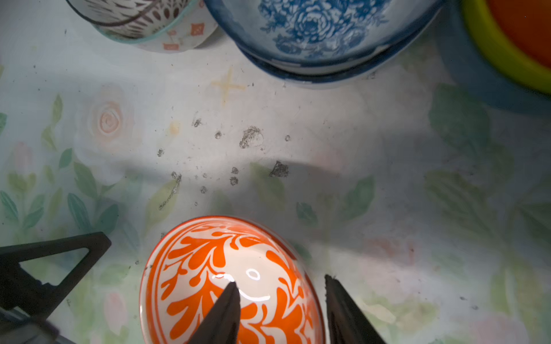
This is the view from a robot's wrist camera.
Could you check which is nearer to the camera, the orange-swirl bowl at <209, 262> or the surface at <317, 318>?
surface at <317, 318>

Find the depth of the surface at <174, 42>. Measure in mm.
127

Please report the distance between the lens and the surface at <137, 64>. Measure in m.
0.199

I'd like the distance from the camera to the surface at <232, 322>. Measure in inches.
3.1

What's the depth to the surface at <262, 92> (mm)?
165

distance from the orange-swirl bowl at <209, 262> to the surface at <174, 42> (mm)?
143

